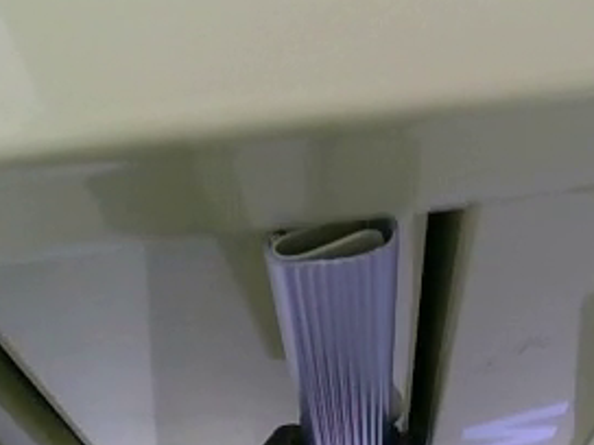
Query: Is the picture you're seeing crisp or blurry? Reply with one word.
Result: Blurry
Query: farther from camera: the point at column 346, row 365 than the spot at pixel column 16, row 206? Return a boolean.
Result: True
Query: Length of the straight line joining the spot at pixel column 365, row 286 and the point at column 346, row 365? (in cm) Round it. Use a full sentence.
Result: The Euclidean distance from the spot at pixel column 365, row 286 to the point at column 346, row 365 measures 2 centimetres.
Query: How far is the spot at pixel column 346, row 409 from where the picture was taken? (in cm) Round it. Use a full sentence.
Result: The estimated depth of the spot at pixel column 346, row 409 from the camera is 12 centimetres.
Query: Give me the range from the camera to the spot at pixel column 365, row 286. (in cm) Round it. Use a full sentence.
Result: The estimated depth of the spot at pixel column 365, row 286 from the camera is 10 centimetres.
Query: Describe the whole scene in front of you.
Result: A ribbed, greyish-lavender piece with a curled, hollow-looking top end stands upright near the middle of the view, with dark shapes at its base. Behind it are pale, smooth panels separated by dark gaps, and a cream-coloured surface or ledge runs across the top. Soft shadows fall on the panels, and there are some bright reflections at the lower right.
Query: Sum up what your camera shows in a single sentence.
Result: A close-up of a ribbed, pale purple-grey object with a rolled-looking end, in front of off-white panels and beneath a cream-coloured ledge.
